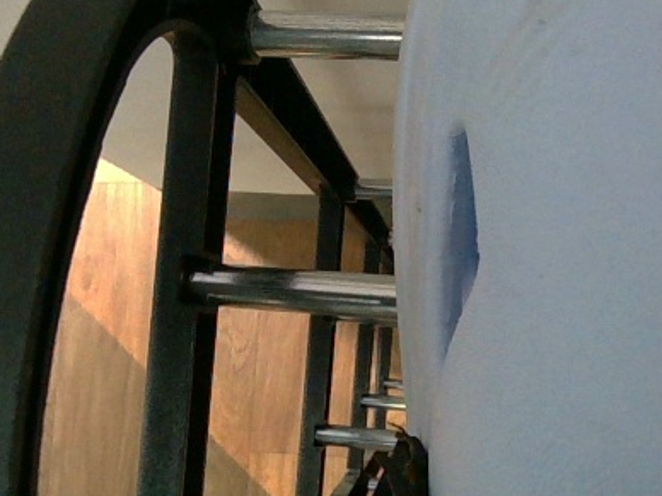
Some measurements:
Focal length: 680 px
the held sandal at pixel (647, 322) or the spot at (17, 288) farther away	the spot at (17, 288)
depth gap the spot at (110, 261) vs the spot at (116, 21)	0.607 meters
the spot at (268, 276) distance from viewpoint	0.153 meters
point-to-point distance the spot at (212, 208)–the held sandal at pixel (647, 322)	0.111 meters
